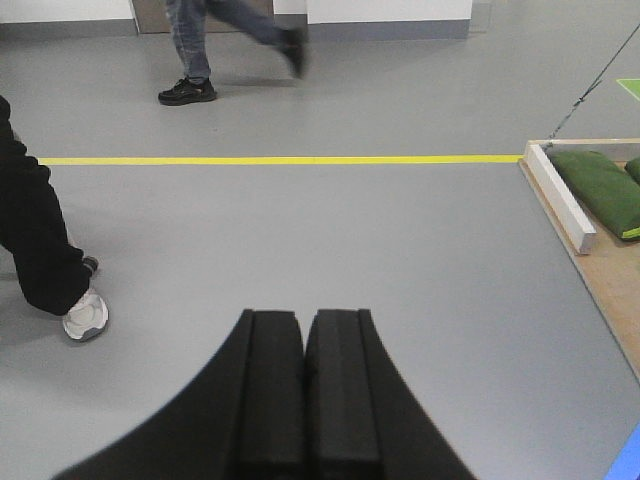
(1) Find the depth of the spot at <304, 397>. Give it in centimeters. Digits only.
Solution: 9.9
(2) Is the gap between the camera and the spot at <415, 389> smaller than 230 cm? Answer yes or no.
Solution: Yes.
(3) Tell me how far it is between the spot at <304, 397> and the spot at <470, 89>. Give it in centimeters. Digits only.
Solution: 248.6
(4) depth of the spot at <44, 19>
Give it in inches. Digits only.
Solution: 131.1
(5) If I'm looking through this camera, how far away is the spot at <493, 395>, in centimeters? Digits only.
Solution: 106.5
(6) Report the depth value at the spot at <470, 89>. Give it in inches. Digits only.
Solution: 93.3
